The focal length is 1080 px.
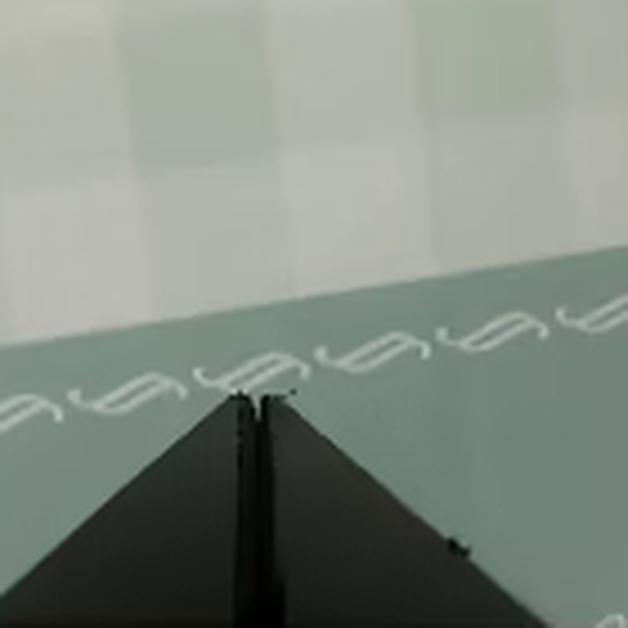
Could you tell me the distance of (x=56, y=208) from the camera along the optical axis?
0.941 feet

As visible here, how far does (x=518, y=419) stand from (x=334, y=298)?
6.6 centimetres

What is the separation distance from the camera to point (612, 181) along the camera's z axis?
30.5 cm

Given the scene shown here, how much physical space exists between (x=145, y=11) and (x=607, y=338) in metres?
0.159

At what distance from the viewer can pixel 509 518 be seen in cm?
32.4

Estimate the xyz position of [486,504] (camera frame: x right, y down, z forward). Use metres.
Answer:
(0.051, 0.056, 0.322)

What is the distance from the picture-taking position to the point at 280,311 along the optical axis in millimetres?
302

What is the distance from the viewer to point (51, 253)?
0.950 feet

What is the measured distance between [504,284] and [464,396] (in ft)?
0.113

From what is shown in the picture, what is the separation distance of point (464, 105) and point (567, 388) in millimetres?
88

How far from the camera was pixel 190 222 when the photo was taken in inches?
11.51

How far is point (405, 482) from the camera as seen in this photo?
317 mm

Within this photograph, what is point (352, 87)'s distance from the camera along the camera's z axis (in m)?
0.289

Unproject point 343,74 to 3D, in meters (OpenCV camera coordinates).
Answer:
(0.008, -0.065, 0.288)

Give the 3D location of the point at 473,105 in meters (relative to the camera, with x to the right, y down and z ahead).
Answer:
(0.043, -0.057, 0.294)

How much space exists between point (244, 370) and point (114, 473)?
4.7 cm

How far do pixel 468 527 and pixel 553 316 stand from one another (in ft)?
0.221

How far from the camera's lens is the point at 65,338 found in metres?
0.296
